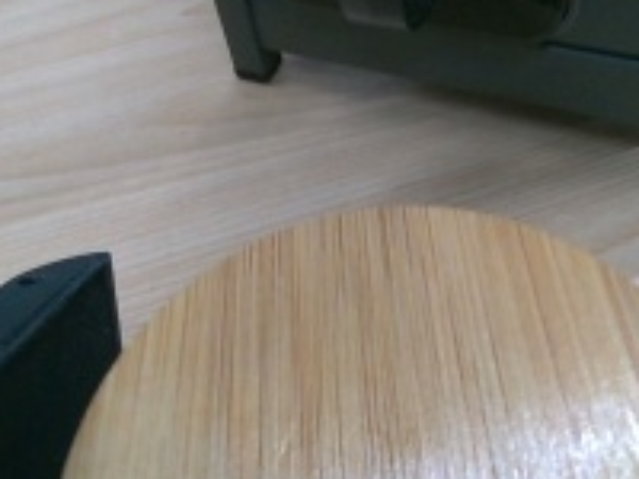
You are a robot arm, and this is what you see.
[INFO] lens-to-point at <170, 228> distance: 19 centimetres.
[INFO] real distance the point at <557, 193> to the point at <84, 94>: 15 centimetres.
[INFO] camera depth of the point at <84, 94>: 23 centimetres.
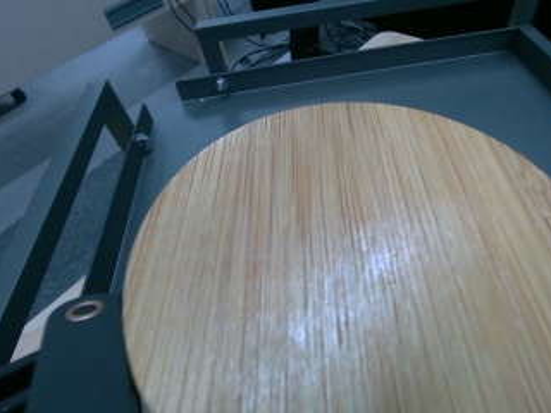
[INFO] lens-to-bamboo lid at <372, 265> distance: 7 centimetres.
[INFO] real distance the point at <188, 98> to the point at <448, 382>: 29 centimetres.
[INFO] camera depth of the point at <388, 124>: 9 centimetres.
